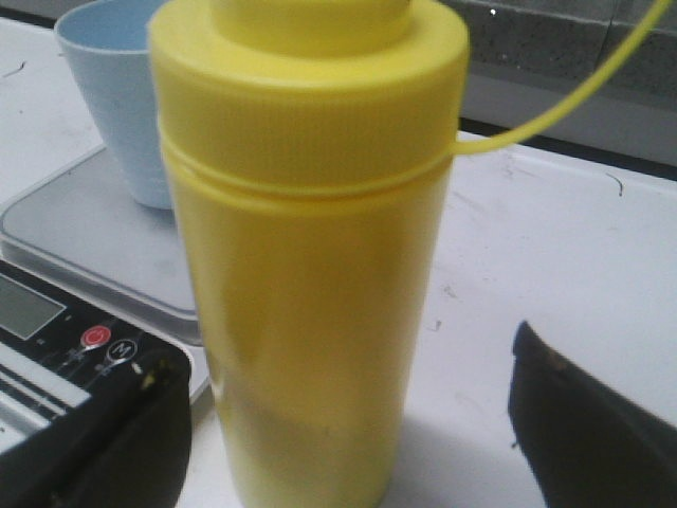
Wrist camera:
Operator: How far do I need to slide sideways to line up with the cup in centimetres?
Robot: Left 11.2 cm.
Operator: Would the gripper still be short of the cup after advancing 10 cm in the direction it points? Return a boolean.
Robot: True
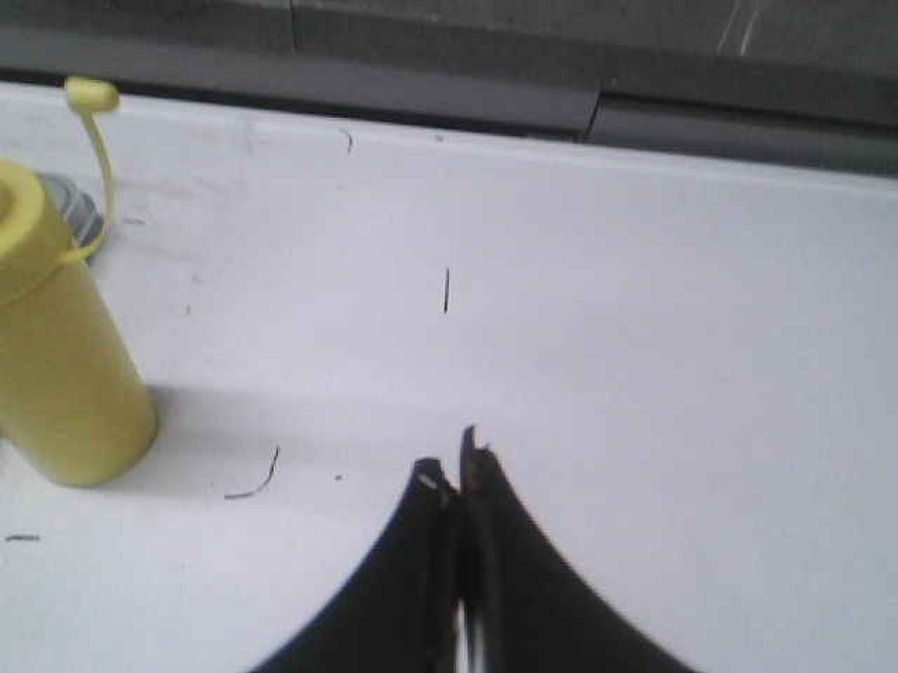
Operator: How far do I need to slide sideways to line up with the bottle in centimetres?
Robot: Left 16.0 cm.
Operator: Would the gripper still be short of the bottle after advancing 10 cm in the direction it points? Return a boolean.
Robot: True
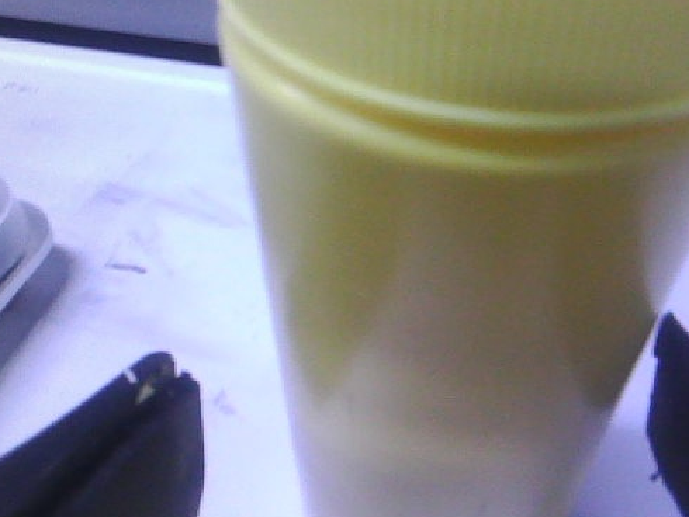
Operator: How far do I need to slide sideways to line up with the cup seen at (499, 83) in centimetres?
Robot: Right 0.8 cm.
